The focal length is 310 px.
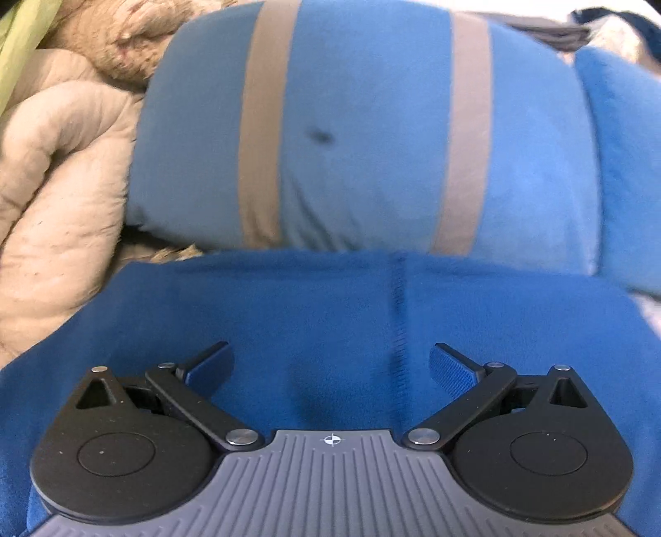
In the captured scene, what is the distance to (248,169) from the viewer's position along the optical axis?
0.282 m

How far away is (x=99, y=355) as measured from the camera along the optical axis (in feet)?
0.516

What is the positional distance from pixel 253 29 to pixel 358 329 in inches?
11.96

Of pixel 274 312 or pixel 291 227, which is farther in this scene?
pixel 291 227

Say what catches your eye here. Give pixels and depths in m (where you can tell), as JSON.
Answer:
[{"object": "beige blanket", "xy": [53, 198]}, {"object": "deep blue garment", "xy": [322, 314], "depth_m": 0.196}]

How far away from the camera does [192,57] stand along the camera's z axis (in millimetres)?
246

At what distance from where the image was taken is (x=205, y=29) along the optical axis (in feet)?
0.785

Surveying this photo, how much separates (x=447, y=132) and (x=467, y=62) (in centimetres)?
8.5

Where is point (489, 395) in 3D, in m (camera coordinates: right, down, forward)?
(0.045, 0.034, 0.073)

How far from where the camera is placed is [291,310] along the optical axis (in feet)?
0.648

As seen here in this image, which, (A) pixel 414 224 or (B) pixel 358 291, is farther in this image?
(A) pixel 414 224

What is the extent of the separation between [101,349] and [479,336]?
252 millimetres

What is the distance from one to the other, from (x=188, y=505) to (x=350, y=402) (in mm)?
119

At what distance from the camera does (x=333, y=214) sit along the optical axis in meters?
0.295

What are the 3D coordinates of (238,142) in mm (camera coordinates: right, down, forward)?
(-90, -129, 271)

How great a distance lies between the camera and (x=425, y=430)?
62 millimetres

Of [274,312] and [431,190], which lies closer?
[274,312]

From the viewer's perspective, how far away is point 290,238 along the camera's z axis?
31.8 centimetres
